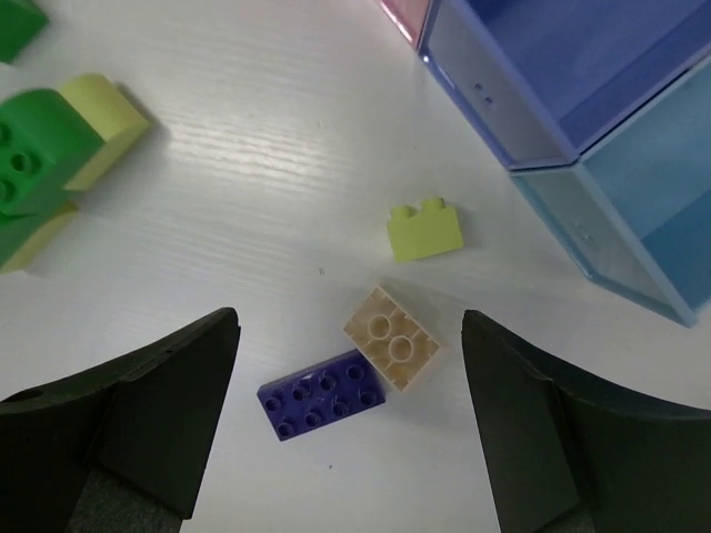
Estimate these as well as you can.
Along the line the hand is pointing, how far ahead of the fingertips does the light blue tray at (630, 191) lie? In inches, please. 3 in
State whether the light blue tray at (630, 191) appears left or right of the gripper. Right
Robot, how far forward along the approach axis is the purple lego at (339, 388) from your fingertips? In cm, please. 2 cm
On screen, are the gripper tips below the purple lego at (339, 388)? No
